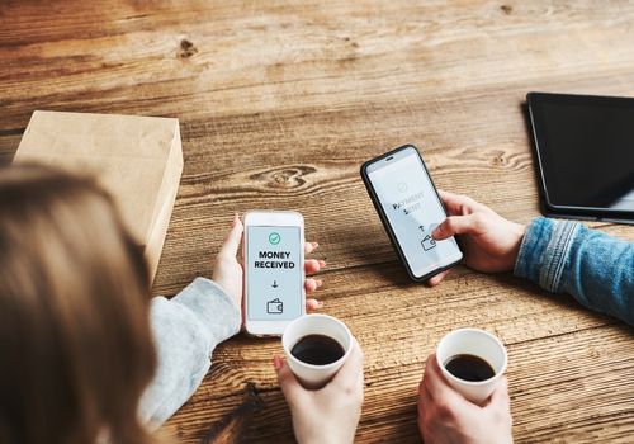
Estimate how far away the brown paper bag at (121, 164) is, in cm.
97.4
